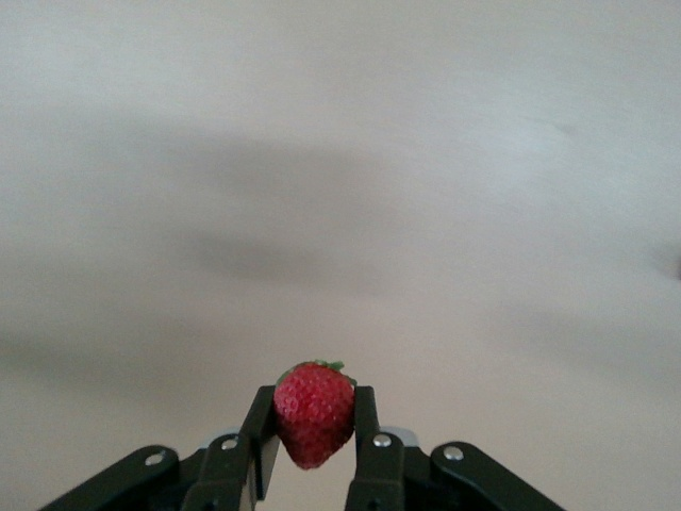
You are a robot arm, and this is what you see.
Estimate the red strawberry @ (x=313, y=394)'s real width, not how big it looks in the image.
2.6 cm or so.
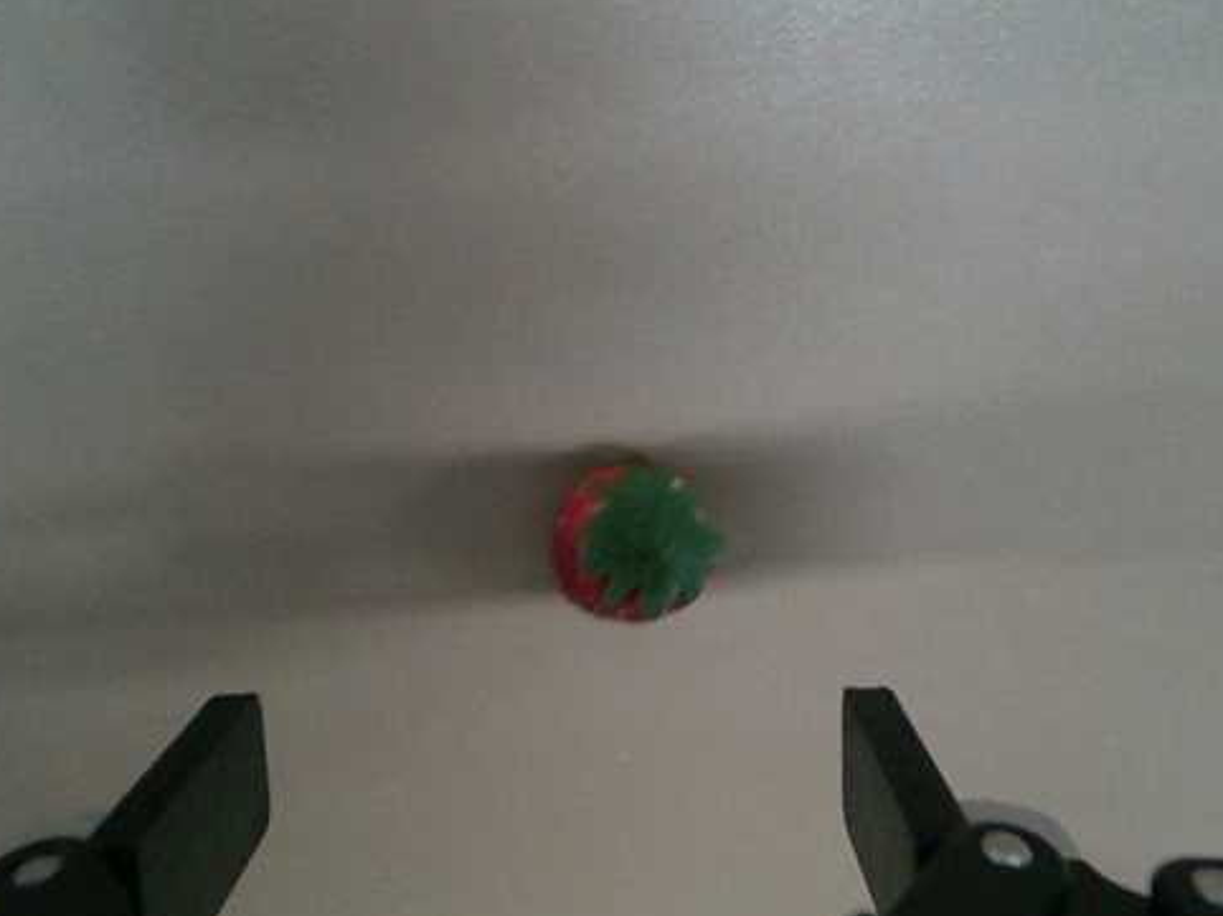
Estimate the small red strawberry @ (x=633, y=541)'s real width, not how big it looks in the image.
3.1 cm or so.
